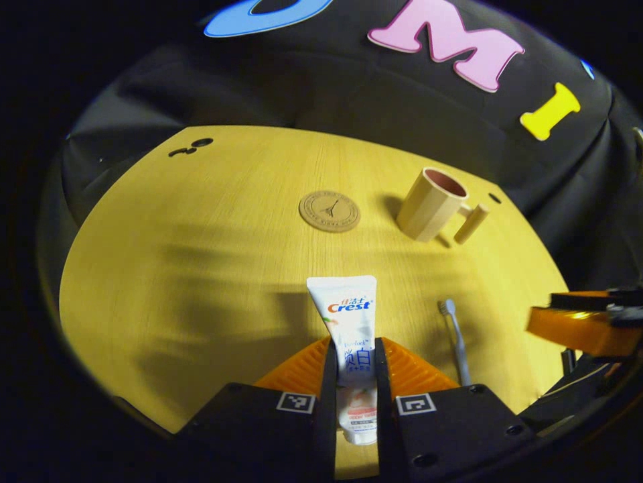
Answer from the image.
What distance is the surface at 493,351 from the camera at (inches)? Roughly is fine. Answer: 8 inches
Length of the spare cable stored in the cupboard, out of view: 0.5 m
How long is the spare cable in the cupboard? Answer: The spare cable is 0.5 m long.
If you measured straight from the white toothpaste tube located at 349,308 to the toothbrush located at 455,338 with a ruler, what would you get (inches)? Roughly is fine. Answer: 8 inches
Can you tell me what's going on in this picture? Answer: A gripper with orange fingers is at a white Crest tube over a light wooden table that also holds a mug-like cup, a round coaster and a toothbrush, with colourful letters on a dark backdrop behind.
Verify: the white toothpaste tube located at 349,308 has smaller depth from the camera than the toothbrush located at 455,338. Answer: Yes
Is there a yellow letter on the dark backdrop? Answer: Yes, there is.
